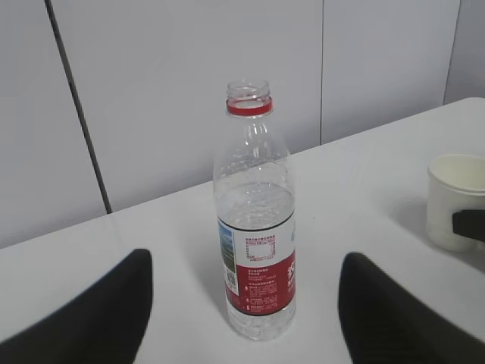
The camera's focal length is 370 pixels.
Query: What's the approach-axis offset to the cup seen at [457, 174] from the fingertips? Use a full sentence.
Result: Ignoring sideways offset, the cup seen at [457, 174] is ahead of the fingertips along the approach axis by 25.7 centimetres.
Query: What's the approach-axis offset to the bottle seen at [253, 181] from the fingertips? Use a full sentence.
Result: Ignoring sideways offset, the bottle seen at [253, 181] is ahead of the fingertips along the approach axis by 12.9 centimetres.
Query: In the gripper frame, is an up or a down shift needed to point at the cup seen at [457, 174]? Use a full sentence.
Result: In the gripper's frame, the vertical direction toward the cup seen at [457, 174] is down.
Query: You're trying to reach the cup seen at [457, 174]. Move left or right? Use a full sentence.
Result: The cup seen at [457, 174] lies to the gripper's right.
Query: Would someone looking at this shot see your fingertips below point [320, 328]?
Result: Nope.
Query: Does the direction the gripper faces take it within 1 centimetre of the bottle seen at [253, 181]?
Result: nope
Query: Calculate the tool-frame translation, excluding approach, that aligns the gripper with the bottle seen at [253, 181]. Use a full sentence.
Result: The in-plane displacement from the gripper axis to the bottle seen at [253, 181] amounts to 0.4 centimetres right and 2.4 centimetres down.
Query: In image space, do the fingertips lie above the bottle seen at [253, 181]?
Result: Nope.
